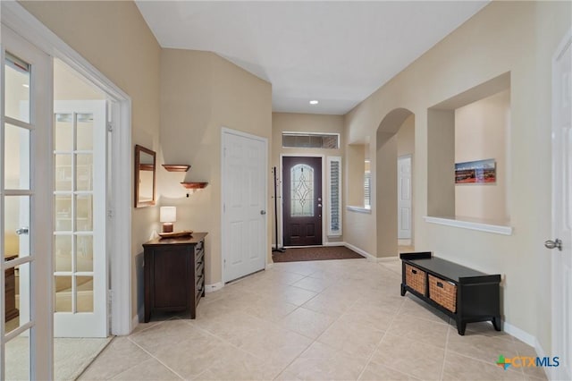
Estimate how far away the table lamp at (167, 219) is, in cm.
300.4
